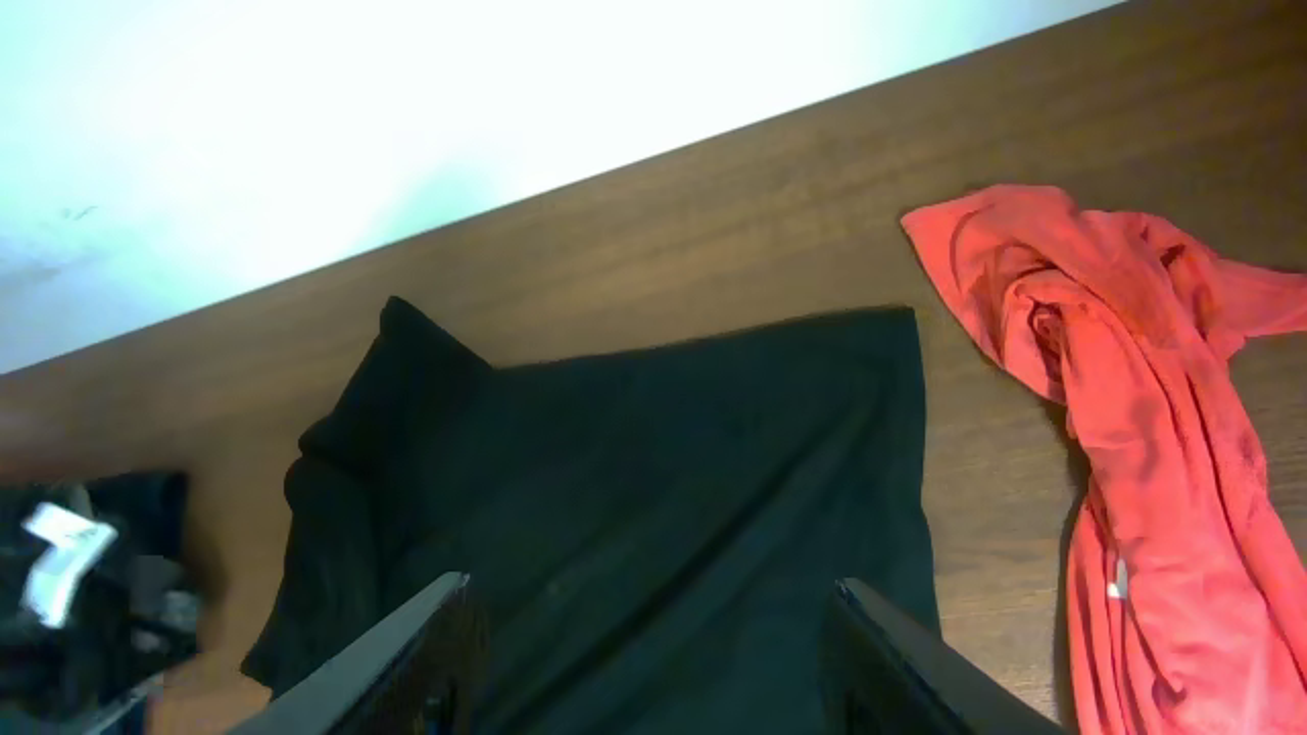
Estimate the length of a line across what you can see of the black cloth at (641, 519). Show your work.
True size ≈ 51.8 cm
Opposite edges: (295, 514), (924, 524)
Size in the image = √((924 − 295)² + (524 − 514)²) = 629 px
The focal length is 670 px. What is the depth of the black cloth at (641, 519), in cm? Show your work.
Depth = focal length × true size ÷ size in the image = 670 × 51.8 ÷ 629 = 55.2 cm
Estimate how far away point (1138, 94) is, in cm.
51.9
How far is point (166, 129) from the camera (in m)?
0.55
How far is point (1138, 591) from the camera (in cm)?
38.6
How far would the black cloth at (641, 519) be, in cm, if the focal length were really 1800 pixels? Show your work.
Depth = focal length × true size ÷ size in the image = 1800 × 51.8 ÷ 629 = 148.2 cm
